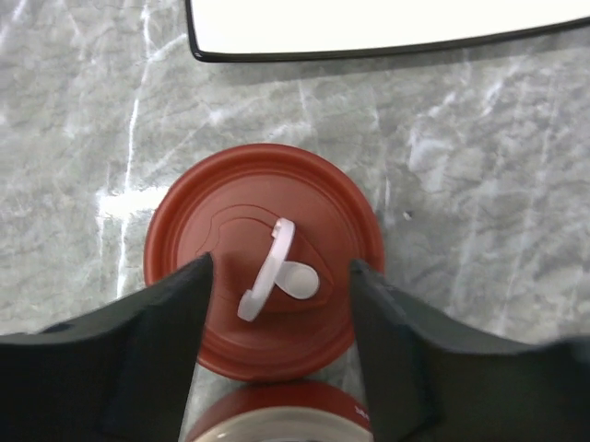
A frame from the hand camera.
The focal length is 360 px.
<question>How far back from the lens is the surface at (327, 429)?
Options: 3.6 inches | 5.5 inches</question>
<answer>5.5 inches</answer>
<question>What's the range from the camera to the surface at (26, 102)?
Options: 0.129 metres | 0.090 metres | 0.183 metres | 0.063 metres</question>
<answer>0.183 metres</answer>
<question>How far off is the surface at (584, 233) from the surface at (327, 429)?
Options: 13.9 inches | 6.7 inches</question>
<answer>6.7 inches</answer>
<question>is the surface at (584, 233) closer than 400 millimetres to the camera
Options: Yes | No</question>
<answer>Yes</answer>
